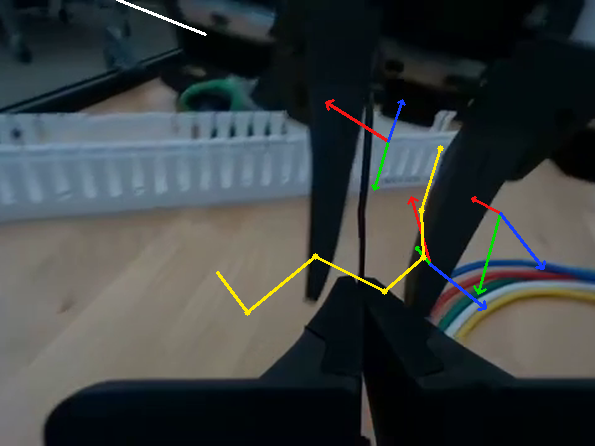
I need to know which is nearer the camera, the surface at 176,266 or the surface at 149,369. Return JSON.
{"result": "surface at 149,369"}
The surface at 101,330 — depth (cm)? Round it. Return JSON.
{"result_cm": 19}
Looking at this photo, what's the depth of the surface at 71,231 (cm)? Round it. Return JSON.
{"result_cm": 25}
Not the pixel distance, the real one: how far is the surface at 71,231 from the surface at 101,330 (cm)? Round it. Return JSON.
{"result_cm": 9}
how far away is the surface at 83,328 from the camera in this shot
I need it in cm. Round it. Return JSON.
{"result_cm": 19}
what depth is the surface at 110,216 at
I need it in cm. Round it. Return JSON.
{"result_cm": 27}
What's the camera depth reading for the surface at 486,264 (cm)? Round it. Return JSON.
{"result_cm": 26}
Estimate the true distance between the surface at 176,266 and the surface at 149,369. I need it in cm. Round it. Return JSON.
{"result_cm": 7}
